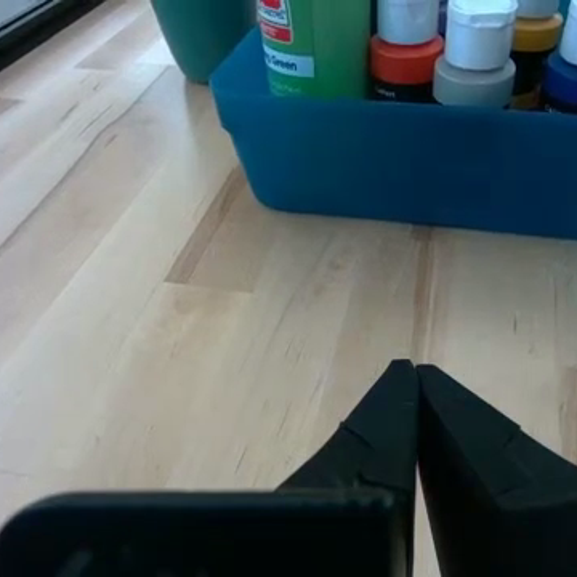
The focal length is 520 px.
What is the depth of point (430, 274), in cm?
24.2
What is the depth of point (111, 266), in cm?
24.9
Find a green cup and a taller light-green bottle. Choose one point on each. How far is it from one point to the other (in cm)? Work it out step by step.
Green cup: at (204, 24), depth: about 35.0 cm
Taller light-green bottle: at (314, 29), depth: about 20.8 cm
Gap across the image: about 11.7 cm
Depth gap = 35.0 - 20.8 = 14.2 cm
Distance = sqrt(gap across the image^2 + depth gap^2) = sqrt(11.7^2 + 14.2^2) = 18.4 cm
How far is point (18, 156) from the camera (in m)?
0.319
